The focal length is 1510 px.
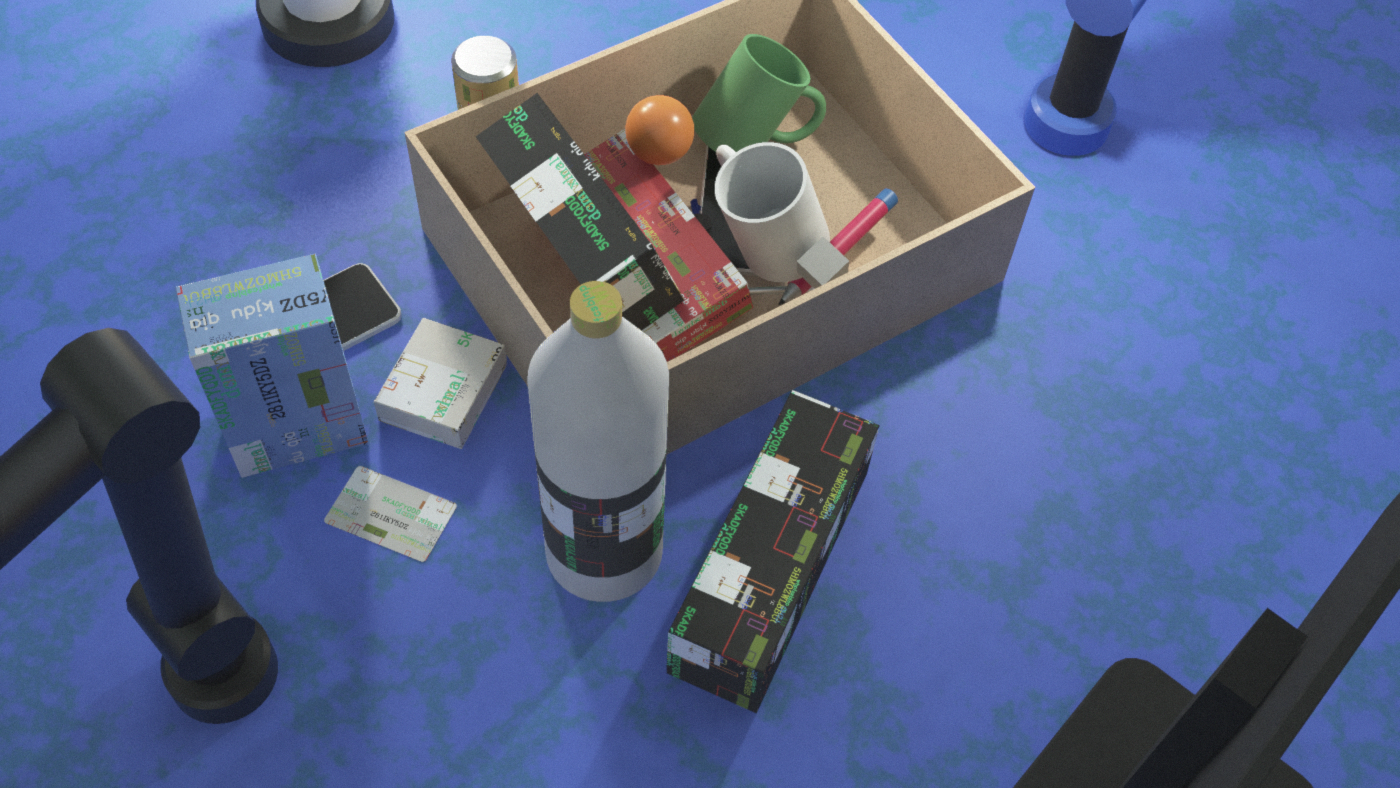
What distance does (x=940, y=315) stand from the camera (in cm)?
126.3

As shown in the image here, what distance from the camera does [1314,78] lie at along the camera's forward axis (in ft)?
4.701

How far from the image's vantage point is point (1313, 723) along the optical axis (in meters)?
1.078

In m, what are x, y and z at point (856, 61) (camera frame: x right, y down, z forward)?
(0.138, -0.293, 1.327)

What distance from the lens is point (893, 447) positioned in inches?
46.88

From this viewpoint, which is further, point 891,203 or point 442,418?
point 891,203

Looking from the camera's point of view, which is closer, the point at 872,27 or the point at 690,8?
the point at 872,27

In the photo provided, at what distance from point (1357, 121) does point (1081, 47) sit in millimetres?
316

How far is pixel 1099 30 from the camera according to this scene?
1246 mm

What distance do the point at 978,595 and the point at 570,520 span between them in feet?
1.054

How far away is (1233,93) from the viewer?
1.418m

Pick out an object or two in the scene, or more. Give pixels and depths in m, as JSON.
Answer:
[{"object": "marker", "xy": [849, 236], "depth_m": 1.246}, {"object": "ball", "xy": [659, 130], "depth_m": 1.215}]

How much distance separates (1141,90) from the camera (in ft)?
4.644

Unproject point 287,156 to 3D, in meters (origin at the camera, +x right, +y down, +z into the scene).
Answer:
(-0.365, -0.210, 1.332)

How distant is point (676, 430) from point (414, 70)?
1.553 feet

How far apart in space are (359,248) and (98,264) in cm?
21.5

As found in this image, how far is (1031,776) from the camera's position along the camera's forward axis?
1.038 m

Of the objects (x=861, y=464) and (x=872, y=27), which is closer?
(x=861, y=464)
